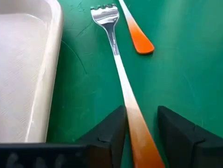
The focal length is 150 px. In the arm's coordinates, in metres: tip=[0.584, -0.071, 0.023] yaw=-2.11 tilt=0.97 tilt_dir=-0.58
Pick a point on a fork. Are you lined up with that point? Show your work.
Fork: at (118, 56)
Spot straight below the gripper: (141, 114)
Offset right in the picture ~ -0.019 m
Offset up in the picture ~ 0.057 m
Picture right, in the arm's axes = (cos(yaw), sin(yaw)) = (cos(-2.11), sin(-2.11)) = (-0.513, -0.858)
Picture up, in the arm's axes = (-sin(yaw), cos(yaw)) = (0.858, -0.513)
Move = offset right * picture right + offset up * picture up = -0.019 * (-0.513, -0.858) + 0.057 * (0.858, -0.513) = (0.059, -0.013) m
New position = tip + move = (0.584, -0.071) + (0.059, -0.013) = (0.643, -0.084) m
Length of the move = sqrt(0.059**2 + (-0.013)**2) = 0.060 m
Lined up (within 0.02 m)? 0.060 >= 0.02, so no
